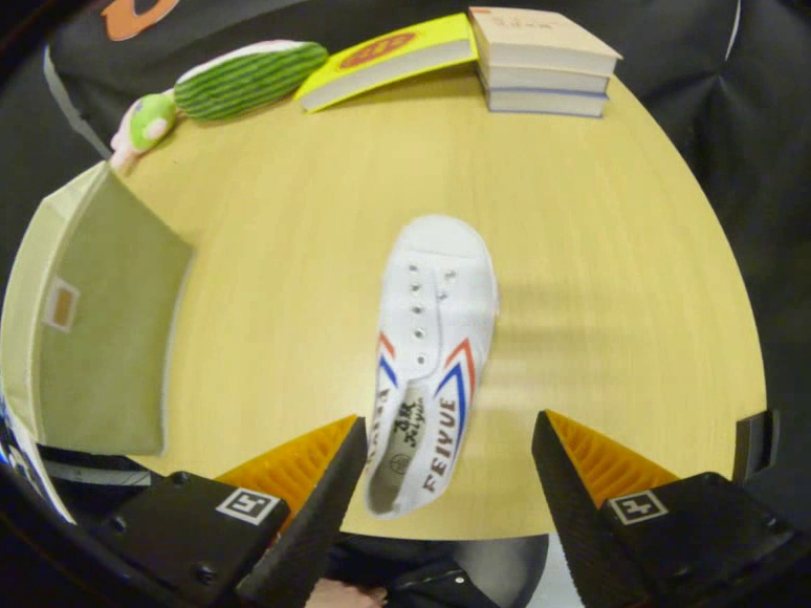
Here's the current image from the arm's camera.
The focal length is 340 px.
Operator: The green striped plush toy should sit in the middle of the final image. Trimming is not allowed, only adding canvas: which side, left or right?
Robot: left
Operator: After a horizontal flip of the picture, would the white canvas shoe sit further to the left or right than the green striped plush toy?
Robot: left
Operator: A gripper starting at the camera moves straight at a fixed speed. Which of the green striped plush toy or the white canvas shoe takes more time to reach?
Robot: the green striped plush toy
